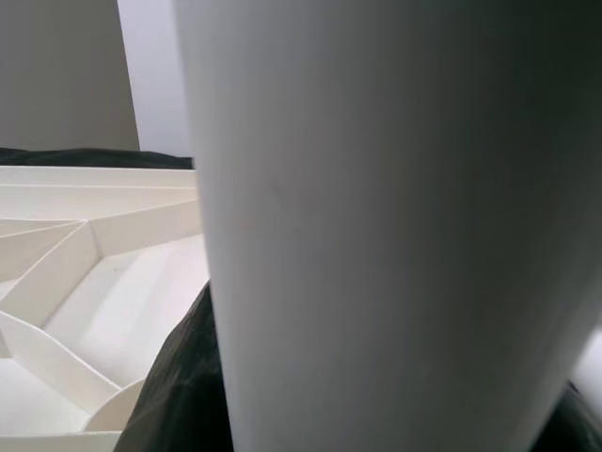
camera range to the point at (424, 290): 2.2 inches
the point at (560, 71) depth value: 1.8 inches
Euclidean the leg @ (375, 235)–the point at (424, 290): 0.4 inches
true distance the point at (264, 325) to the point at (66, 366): 7.9 inches
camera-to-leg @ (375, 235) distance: 2.1 inches
